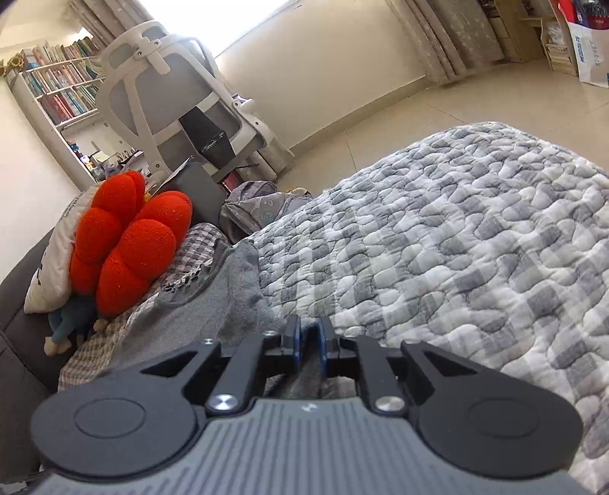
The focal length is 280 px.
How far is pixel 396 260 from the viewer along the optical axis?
18.6cm

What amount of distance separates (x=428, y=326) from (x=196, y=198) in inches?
31.10

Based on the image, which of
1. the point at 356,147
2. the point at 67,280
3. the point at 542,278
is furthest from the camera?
the point at 356,147

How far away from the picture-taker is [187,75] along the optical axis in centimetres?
84.5

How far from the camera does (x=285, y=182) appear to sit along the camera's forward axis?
186.8cm

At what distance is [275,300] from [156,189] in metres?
0.820

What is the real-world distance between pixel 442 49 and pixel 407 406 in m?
2.126

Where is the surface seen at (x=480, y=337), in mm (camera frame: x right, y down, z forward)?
(83, 41, 113)

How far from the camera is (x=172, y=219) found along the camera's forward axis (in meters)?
0.578

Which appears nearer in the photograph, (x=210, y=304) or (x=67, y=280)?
(x=210, y=304)

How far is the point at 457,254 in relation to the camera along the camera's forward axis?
0.514ft

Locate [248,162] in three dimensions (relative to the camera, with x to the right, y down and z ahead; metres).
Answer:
(-0.393, -0.601, 1.807)

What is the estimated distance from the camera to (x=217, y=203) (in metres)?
0.874

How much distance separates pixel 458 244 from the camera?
0.161 m

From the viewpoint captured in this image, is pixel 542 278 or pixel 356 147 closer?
pixel 542 278

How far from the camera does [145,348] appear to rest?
1.056ft

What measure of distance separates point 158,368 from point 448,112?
1694 millimetres

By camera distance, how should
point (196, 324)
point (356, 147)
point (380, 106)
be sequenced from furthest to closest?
point (380, 106) → point (356, 147) → point (196, 324)

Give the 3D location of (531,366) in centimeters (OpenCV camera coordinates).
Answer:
(9.7, 4.9, 8.6)

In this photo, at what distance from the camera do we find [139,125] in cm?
82.1

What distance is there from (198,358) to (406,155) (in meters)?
0.281

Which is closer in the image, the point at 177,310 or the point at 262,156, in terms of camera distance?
the point at 177,310

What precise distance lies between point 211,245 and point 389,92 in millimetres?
1843
